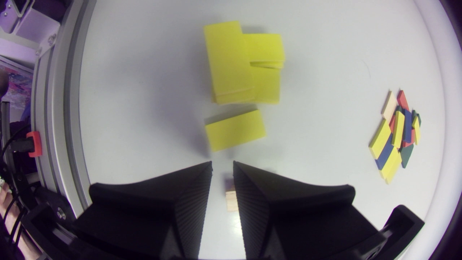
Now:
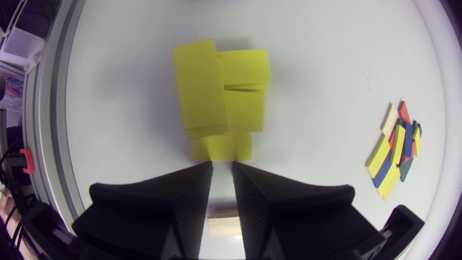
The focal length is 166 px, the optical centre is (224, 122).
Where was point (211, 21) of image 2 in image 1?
[229, 10]
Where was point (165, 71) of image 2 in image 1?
[187, 51]
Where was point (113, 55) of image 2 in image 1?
[134, 38]
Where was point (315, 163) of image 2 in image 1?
[323, 139]
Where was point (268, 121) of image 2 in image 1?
[282, 98]
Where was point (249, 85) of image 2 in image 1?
[267, 62]
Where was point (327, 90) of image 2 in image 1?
[332, 74]
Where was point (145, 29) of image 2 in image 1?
[166, 15]
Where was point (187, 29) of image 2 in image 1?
[207, 16]
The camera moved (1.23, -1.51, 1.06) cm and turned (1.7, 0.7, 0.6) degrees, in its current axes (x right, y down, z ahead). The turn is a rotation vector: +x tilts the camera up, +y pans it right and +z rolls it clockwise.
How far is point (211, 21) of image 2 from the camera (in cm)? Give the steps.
Match in image 1: (229, 10)
Lens distortion: too large to triangulate
Estimated depth ≈ 11.4 cm
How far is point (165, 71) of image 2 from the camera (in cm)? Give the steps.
Match in image 1: (187, 51)
Lens distortion: too large to triangulate
Estimated depth ≈ 11.4 cm
